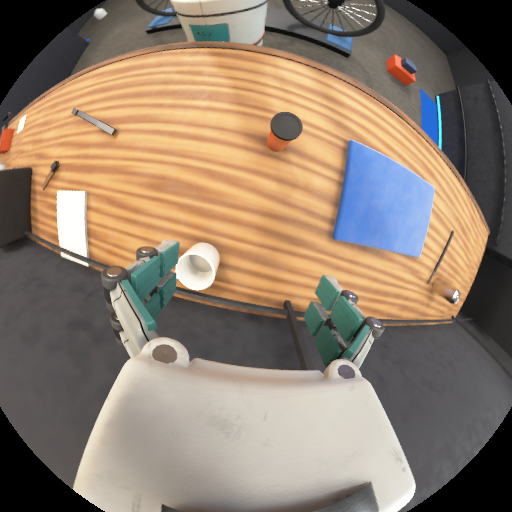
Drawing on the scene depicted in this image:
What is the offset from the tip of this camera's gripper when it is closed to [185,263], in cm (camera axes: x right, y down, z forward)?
(-16.8, -0.5, 27.5)

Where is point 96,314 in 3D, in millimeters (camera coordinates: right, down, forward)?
(-400, 147, 306)

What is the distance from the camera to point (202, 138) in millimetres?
354

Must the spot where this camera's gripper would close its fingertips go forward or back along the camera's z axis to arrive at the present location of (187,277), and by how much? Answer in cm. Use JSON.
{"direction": "forward", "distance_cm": 26.0}

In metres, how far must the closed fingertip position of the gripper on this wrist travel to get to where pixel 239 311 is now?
0.401

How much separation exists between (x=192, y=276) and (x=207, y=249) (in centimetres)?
8.4

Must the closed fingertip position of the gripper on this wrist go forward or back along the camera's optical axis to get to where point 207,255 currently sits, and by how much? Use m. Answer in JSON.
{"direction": "forward", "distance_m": 0.229}

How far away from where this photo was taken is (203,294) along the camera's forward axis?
0.442 metres

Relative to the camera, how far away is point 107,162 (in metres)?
0.344

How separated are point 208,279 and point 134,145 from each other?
42.2 cm

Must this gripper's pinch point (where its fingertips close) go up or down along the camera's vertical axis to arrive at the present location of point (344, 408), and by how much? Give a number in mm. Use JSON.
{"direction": "down", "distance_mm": 21}

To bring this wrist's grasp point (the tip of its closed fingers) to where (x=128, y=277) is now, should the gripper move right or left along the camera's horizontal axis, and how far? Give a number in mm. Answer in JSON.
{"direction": "left", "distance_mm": 57}

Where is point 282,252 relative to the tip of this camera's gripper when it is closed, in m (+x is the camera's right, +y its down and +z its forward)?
(0.076, -0.033, 0.316)

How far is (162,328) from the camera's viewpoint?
0.365 metres

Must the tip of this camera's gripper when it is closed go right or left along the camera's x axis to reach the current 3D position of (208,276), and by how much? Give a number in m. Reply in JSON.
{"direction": "left", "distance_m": 0.112}

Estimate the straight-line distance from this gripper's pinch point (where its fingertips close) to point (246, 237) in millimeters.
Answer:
307

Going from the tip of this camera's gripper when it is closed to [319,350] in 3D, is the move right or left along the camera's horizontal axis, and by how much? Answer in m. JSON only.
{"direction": "right", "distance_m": 0.056}

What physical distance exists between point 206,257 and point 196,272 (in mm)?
109

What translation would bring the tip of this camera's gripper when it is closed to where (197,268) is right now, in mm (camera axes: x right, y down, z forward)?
(-150, 10, 315)

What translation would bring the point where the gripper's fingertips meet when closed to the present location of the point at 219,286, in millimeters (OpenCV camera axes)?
(-95, 62, 342)
